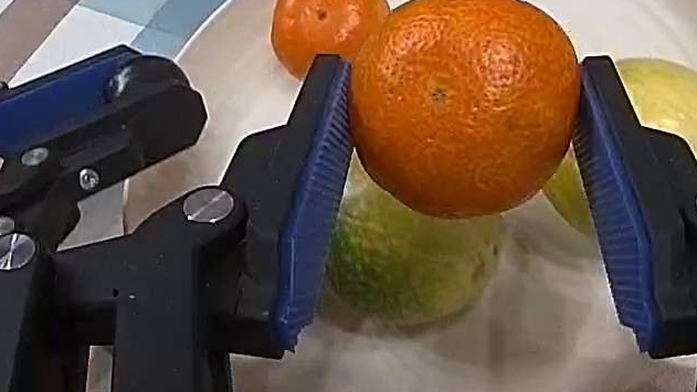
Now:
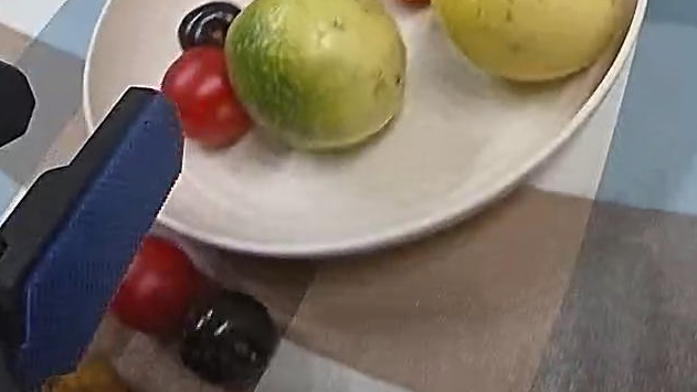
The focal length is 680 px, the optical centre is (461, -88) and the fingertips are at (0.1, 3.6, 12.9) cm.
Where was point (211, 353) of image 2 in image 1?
out of view
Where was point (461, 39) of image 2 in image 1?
[563, 202]
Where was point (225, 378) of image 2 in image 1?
out of view
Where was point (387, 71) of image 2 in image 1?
[485, 250]
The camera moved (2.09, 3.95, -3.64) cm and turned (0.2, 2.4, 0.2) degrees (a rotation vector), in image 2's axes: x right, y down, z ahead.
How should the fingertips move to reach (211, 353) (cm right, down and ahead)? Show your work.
Match in image 1: out of view, so can't triangulate
Depth ≈ 14.3 cm
Right of the camera ≈ -6.6 cm
Down from the camera ≈ 11.7 cm
Offset = (right, down, depth) - fingertips = (-6.6, 11.7, 14.3) - (0.1, 3.6, 12.9) = (-6.7, 8.1, 1.4) cm
Between the fingers? no
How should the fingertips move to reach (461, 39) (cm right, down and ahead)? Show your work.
Match in image 1: (563, 202)
Lens distortion: too large to triangulate
Depth ≈ 20.1 cm
Right of the camera = (x - centre x) * depth / focal length = (461 - 461) * 20.1 / 680 = 0.0 cm
Down from the camera = (y - centre y) * depth / focal length = (39 - (-88)) * 20.1 / 680 = 3.8 cm
Offset = (right, down, depth) - fingertips = (0.0, 3.8, 20.1) - (0.1, 3.6, 12.9) = (-0.1, 0.2, 7.2) cm
Between the fingers? no
